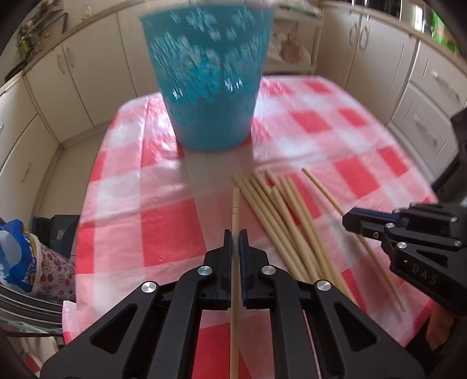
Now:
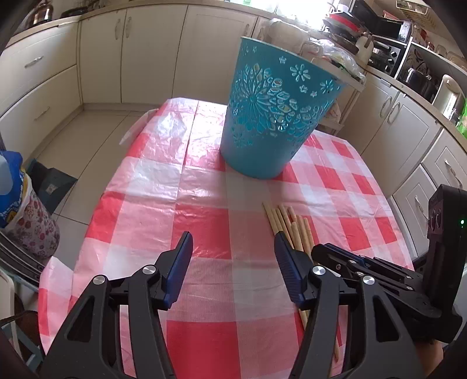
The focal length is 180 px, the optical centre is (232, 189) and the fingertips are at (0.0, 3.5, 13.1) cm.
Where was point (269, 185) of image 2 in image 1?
[237, 154]
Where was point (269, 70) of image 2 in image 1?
[168, 34]
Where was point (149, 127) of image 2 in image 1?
[105, 144]
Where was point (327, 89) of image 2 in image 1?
[246, 23]
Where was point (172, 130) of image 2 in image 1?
[126, 137]
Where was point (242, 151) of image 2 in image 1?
[192, 130]
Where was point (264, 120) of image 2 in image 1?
[191, 88]
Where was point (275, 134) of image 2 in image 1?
[211, 98]
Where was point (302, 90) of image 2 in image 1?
[215, 38]
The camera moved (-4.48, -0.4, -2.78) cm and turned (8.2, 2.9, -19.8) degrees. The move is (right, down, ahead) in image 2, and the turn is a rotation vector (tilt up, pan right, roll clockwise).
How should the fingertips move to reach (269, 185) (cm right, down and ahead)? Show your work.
Same point in image 1: (237, 154)
Lens distortion: small
Without the rotation = (237, 154) rotated by (-8.2, -2.9, 19.8) degrees = (235, 182)
Disparity in x = 235 - 269 = -34 px
Pixels from centre = 235 - 232 = 3 px
Depth = (focal length · move right - pixels from centre · move ahead) / disparity = (180 · (-4.48) - 3 · (-2.78)) / (-34) = (-806.4 - (-8.34)) / (-34) = -798.06 / (-34) = 23.5 cm
Right of the camera = (x - centre x) · depth / focal length = (269 - 232) · 23.5 / 180 = 4.8 cm
Down from the camera = (y - centre y) · depth / focal length = (185 - 189) · 23.5 / 180 = -0.5 cm
Offset = (right, down, depth) - fingertips = (4.8, -0.5, 23.5) - (0.0, 3.5, 13.1) = (4.8, -4.0, 10.4) cm
If I closed now, would that point be between the fingertips? no
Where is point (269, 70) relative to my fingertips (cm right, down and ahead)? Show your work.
Same point in image 1: (168, 34)
Lens distortion: too large to triangulate
Estimated depth ≈ 13.2 cm
Right of the camera ≈ 3.3 cm
Down from the camera ≈ -10.5 cm
Offset = (right, down, depth) - fingertips = (3.3, -10.5, 13.2) - (0.0, 3.5, 13.1) = (3.3, -14.0, 0.1) cm
If I closed now, would that point be between the fingertips? no
